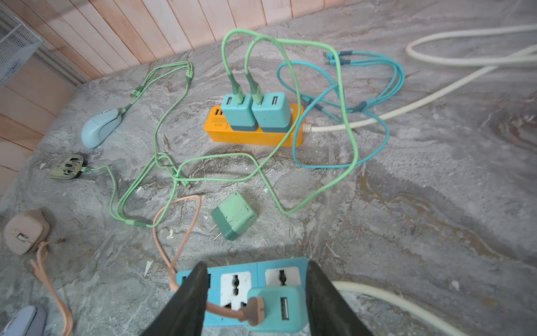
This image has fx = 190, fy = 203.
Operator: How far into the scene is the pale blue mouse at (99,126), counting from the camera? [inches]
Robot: 17 inches
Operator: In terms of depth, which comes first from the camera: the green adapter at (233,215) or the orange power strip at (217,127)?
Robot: the green adapter
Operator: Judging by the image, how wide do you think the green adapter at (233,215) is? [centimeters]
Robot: 5 centimeters
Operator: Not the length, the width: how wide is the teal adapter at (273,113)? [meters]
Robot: 0.04 meters
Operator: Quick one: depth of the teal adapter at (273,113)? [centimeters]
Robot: 22 centimeters
